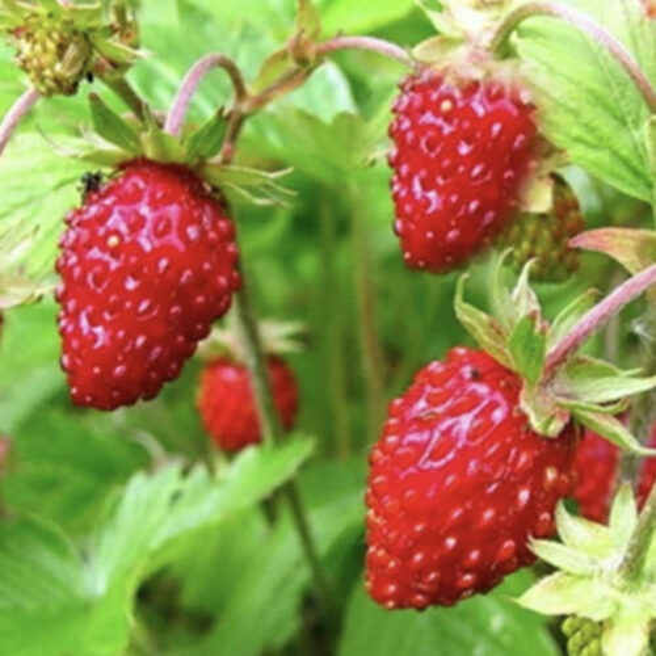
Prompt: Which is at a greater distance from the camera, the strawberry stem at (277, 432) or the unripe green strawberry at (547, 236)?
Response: the strawberry stem

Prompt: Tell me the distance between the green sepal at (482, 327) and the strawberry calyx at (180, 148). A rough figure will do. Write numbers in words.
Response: three centimetres

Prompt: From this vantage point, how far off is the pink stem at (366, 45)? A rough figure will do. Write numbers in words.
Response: twenty-one centimetres

